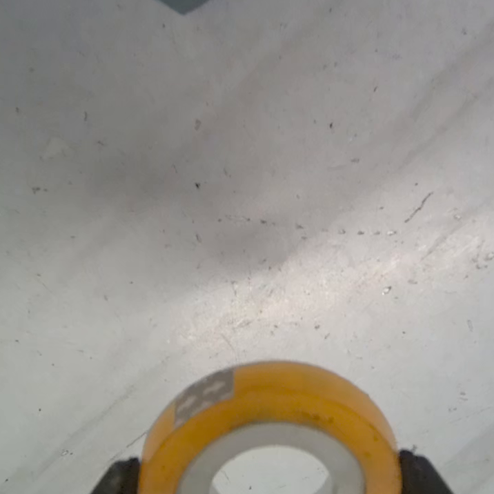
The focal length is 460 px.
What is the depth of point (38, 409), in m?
0.17
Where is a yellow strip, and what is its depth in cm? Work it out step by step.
Pixel: (270, 391)
Edge pixels: (140, 471), (399, 471)
Size in the image = 399 - 140 = 259 px
True size: about 4.9 cm
Depth = focal length * true size / size in the image = 460 * 4.9 / 259 = 8.7 cm
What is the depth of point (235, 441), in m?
0.09
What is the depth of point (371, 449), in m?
0.09
